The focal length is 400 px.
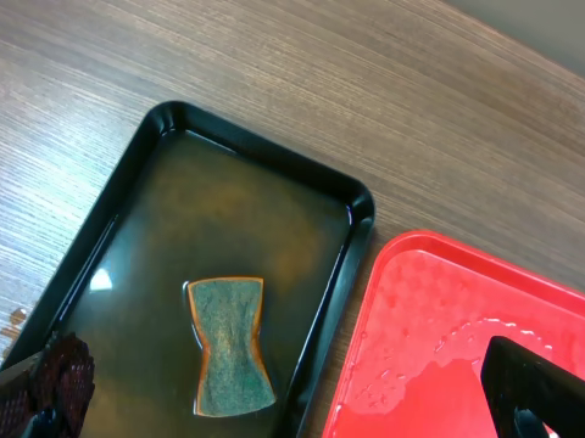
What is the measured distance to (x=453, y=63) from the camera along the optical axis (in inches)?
16.13

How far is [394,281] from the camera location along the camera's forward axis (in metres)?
0.34

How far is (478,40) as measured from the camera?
0.42m

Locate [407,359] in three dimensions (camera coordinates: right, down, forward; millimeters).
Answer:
(94, 115, 324)

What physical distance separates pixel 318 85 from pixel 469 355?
0.28m

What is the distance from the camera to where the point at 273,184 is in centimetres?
33.5

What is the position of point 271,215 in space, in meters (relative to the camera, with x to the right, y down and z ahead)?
(-0.018, -0.003, 0.328)

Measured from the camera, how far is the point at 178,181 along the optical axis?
32.1 cm

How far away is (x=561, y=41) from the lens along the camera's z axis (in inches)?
16.21

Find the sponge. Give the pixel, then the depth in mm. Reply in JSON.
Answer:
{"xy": [228, 347], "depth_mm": 270}

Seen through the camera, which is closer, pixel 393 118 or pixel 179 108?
pixel 179 108

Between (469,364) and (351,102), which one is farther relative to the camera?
(351,102)

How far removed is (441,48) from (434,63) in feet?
0.07

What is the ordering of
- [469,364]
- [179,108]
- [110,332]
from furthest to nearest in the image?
[469,364], [179,108], [110,332]

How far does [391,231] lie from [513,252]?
122mm

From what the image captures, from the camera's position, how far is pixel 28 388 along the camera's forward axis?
0.07 m

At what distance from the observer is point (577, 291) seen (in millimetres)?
356

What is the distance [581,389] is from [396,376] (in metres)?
0.27

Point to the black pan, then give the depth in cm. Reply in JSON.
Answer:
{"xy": [171, 116], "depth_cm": 31.6}
